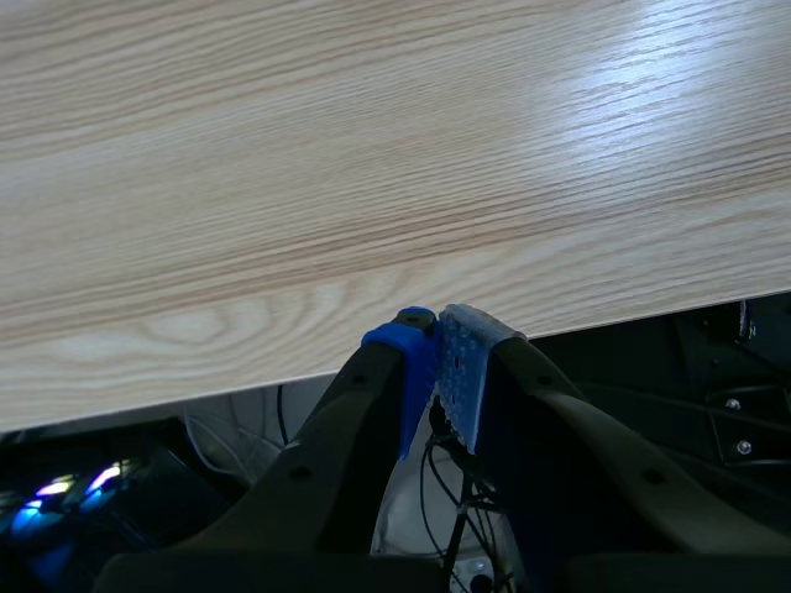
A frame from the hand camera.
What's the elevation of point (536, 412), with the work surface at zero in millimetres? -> roughly 90mm
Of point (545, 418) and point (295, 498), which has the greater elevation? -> point (295, 498)
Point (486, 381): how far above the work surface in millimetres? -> roughly 72mm
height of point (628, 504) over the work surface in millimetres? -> roughly 111mm
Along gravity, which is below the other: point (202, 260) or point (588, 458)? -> point (202, 260)
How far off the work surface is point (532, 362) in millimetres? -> roughly 80mm
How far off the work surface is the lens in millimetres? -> roughly 180mm
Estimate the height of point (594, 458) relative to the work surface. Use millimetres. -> roughly 104mm
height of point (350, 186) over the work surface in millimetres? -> roughly 0mm
